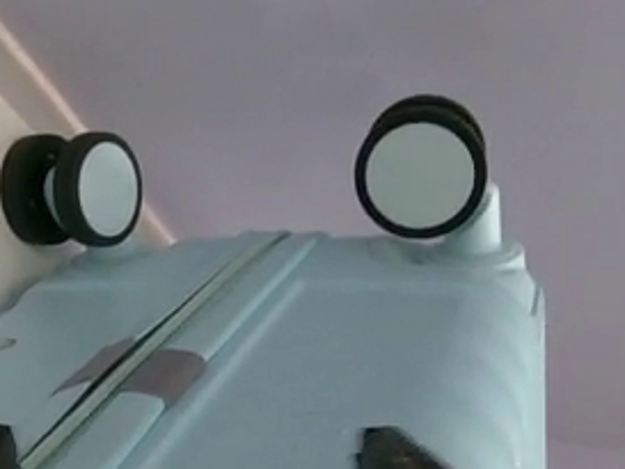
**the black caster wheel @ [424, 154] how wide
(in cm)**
Around 5.1 cm, I'd say.

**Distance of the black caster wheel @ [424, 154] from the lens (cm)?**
Approximately 35.6 cm.

